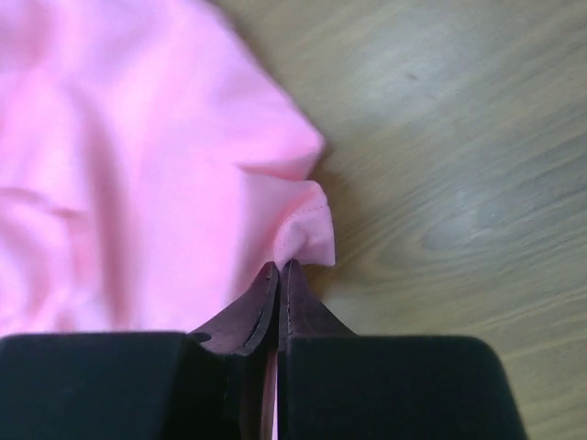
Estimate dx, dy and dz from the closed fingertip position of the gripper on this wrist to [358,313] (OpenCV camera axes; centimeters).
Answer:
(3.4, 2.3, 1.9)

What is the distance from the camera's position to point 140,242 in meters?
0.187

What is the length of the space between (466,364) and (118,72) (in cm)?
18.7

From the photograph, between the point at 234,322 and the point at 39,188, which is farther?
the point at 39,188

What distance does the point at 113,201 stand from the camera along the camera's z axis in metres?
0.184

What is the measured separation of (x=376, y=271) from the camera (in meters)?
0.162

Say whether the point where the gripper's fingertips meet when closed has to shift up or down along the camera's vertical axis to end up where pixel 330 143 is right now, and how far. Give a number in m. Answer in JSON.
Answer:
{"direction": "up", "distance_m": 0.053}

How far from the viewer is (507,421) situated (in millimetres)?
29

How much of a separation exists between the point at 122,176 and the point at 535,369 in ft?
0.696

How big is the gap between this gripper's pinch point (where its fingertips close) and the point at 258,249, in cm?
2.3

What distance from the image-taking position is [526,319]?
153mm

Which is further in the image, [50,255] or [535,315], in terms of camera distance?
[50,255]

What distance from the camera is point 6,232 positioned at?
0.201 metres

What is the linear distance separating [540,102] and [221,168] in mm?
131

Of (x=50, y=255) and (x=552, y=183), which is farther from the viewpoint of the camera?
(x=50, y=255)

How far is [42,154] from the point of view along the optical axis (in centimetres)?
18.4

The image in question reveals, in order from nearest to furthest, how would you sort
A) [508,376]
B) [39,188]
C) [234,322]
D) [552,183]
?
[234,322], [552,183], [508,376], [39,188]

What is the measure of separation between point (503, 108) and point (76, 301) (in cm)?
23.1

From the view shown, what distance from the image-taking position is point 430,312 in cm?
16.1

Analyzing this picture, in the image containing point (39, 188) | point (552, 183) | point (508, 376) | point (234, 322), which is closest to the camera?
point (234, 322)

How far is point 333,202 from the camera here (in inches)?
6.23

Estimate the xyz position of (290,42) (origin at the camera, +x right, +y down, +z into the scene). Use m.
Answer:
(-0.002, -0.073, 0.147)

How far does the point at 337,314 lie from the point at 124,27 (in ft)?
0.535

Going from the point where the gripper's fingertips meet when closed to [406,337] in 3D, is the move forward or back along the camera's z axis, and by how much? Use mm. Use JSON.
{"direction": "back", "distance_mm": 115}

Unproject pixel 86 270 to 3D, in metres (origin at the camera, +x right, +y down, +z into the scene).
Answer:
(-0.114, 0.026, 0.196)

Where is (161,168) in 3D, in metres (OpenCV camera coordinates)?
(-0.064, -0.026, 0.173)
